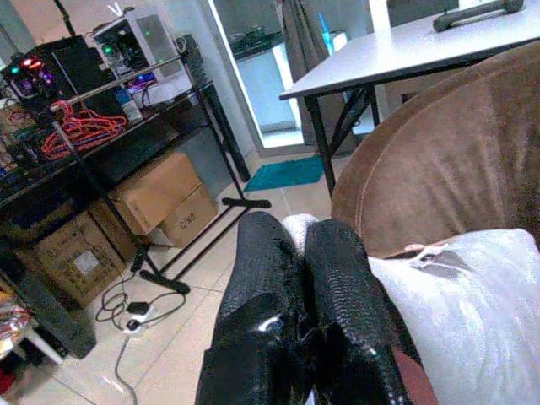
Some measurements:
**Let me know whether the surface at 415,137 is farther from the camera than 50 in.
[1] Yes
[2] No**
[2] No

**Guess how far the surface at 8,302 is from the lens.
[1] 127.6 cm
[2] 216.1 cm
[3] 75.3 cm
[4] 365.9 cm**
[1] 127.6 cm

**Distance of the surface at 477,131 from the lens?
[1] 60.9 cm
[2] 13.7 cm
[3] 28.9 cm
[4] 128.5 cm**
[1] 60.9 cm

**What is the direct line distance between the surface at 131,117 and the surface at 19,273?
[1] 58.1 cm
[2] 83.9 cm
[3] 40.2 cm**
[2] 83.9 cm

